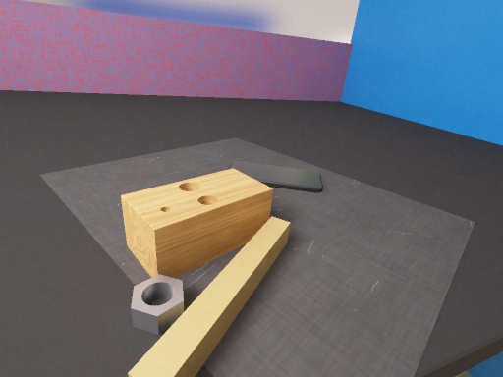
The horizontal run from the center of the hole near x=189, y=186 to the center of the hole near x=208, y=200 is 3.1 centimeters.
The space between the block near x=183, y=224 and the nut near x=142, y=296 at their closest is 0.6 centimeters.
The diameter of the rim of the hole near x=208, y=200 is 1.7 centimeters.
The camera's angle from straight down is 65°.
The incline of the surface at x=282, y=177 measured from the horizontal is 0°.
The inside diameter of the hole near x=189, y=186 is 2.0 centimeters.
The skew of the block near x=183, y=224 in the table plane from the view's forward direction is 45°.
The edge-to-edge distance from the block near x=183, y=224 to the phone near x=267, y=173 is 7.7 centimeters.
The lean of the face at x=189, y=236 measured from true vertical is 0°.
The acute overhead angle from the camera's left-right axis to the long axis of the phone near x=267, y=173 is 8°.
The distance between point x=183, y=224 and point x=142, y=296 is 5.5 centimeters.
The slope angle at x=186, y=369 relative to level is 89°.
